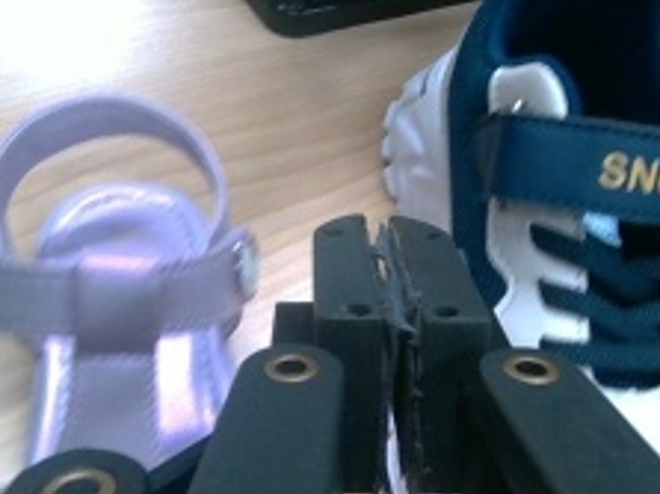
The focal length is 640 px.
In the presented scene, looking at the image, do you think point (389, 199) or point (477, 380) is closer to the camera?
point (477, 380)

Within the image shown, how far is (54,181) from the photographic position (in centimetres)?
22.4

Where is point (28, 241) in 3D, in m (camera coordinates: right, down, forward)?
(-0.098, -0.002, 0.209)

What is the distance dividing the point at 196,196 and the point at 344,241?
0.461 ft

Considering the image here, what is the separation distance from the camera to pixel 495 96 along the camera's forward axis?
0.169m

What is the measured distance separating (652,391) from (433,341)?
0.103 metres

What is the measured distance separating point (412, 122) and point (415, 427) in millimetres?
173

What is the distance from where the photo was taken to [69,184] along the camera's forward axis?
8.84 inches

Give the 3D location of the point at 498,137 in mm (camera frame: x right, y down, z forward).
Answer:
(39, -25, 151)

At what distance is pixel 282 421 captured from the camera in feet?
0.214

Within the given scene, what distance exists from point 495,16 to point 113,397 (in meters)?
0.149

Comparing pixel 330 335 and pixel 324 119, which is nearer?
pixel 330 335

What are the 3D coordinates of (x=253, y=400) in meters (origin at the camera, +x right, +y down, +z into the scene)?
(-0.008, 0.017, 0.069)

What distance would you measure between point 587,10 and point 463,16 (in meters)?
0.140

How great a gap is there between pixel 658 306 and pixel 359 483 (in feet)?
0.357

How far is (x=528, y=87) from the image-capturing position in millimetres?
161

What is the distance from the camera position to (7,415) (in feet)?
0.573

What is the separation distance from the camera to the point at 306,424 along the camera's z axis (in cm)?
6.5

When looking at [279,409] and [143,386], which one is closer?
[279,409]

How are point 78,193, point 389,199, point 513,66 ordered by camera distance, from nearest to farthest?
point 513,66, point 78,193, point 389,199

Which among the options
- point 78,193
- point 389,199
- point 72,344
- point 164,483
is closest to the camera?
point 164,483

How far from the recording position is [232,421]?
0.065 metres

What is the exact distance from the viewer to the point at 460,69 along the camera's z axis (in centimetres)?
18.9
